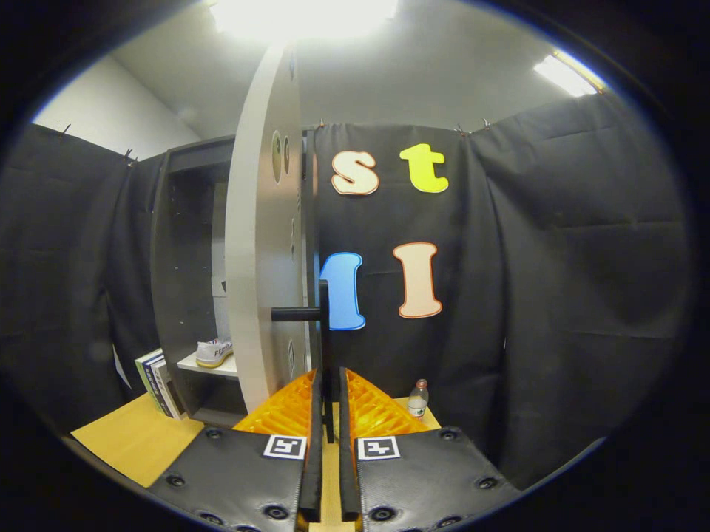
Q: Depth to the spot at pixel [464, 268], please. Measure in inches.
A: 11.7 in.
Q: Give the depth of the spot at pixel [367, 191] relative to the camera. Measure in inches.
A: 11.4 in.
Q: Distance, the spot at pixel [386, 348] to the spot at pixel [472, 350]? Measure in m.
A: 0.129 m.
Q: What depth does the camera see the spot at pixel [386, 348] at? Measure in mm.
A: 290 mm.
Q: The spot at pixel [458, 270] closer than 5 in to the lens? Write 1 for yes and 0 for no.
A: 0
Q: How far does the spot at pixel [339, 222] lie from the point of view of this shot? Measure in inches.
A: 11.3 in.
